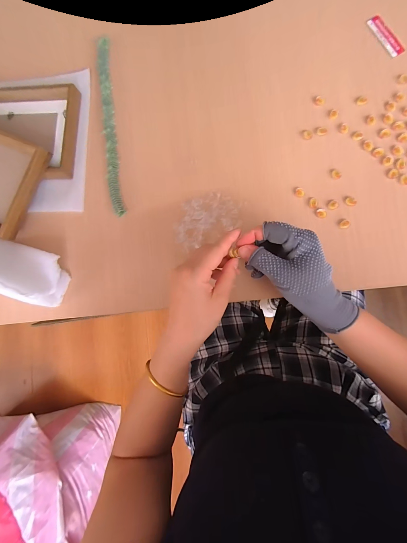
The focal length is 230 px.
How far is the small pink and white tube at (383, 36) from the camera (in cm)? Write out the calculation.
Edge pixels: (370, 18), (400, 55)
Physical size: about 6.9 cm
Size in the image = sqrt((400 - 370)^2 + (55 - 18)^2) = 48 px
Distance = focal length * physical size / size in the image = 230 * 6.9 / 48 = 33.1 cm
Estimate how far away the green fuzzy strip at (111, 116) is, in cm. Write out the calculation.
Edge pixels: (100, 37), (118, 216)
Physical size: about 29.0 cm
Size in the image = sqrt((118 - 100)^2 + (216 - 37)^2) = 180 px
Distance = focal length * physical size / size in the image = 230 * 29.0 / 180 = 37.1 cm
